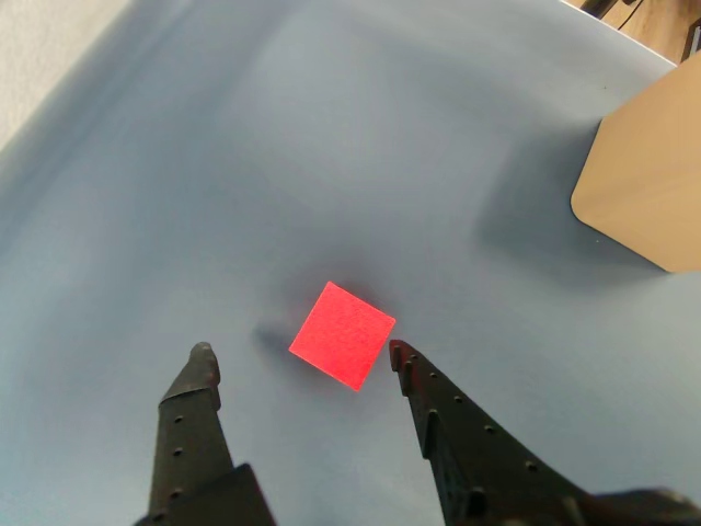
> What's the depth of the spot at pixel <425, 71> in this frame, in cm?
~19.4 centimeters
> Estimate, in the real 3D scene, the distance from the spot at pixel <262, 270> to the spot at pixel <61, 455>. Use cm.
~14.6 centimeters
> is the spot at pixel <475, 104> further away than 8.5 centimeters from cam
Write 1 for yes and 0 for no.
1
